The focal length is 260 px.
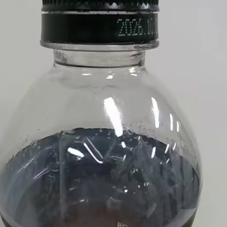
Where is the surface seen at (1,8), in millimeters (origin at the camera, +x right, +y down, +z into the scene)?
(-89, -84, 214)

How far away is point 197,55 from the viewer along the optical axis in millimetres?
311

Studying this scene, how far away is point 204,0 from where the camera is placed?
0.313m

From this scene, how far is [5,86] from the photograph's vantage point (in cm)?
21.1

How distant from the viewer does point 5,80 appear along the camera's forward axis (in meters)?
0.212

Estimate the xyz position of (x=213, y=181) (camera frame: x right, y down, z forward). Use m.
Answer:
(0.133, 0.090, 0.351)

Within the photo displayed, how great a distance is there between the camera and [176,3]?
0.296 metres

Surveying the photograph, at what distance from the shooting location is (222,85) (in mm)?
337

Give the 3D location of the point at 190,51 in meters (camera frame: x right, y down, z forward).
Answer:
(0.086, -0.068, 0.305)

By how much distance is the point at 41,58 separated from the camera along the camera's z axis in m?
0.225

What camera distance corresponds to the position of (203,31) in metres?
0.313

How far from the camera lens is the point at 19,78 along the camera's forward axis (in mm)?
217
